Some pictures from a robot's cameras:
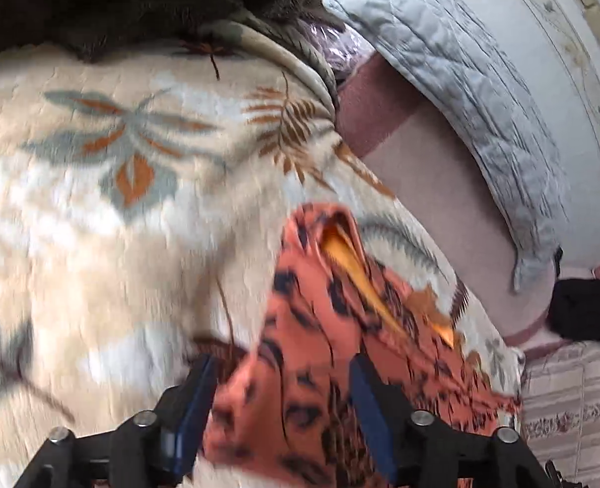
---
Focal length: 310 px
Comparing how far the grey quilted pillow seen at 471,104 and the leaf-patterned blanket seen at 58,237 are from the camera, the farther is the grey quilted pillow.
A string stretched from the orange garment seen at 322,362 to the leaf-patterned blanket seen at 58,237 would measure 18.3 centimeters.
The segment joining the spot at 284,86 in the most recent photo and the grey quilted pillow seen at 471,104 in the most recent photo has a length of 25.2 centimeters.
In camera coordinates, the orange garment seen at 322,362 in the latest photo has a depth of 19.2 centimeters.
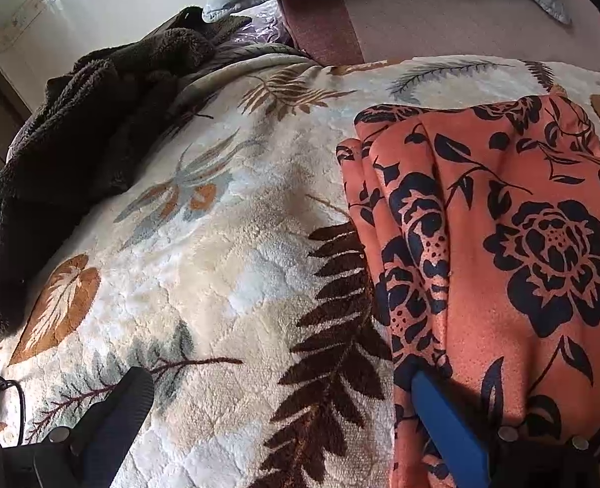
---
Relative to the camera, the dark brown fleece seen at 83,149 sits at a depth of 30.0 centimeters.
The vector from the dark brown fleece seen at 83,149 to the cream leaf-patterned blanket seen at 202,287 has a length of 28.8 centimeters.
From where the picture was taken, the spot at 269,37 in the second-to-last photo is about 34.9 centimeters away.
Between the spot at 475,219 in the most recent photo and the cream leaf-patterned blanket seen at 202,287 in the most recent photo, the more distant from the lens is the cream leaf-patterned blanket seen at 202,287 in the most recent photo.
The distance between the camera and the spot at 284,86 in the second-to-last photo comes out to 35.7 centimeters.
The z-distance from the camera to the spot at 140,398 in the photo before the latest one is 12.5 centimeters.
